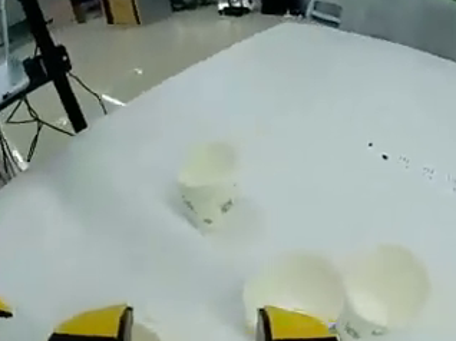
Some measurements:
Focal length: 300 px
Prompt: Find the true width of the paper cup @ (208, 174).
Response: 5.8 centimetres

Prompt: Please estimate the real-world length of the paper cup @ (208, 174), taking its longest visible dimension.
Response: 9.6 centimetres

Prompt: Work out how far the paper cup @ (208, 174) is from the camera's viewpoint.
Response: 30.6 centimetres

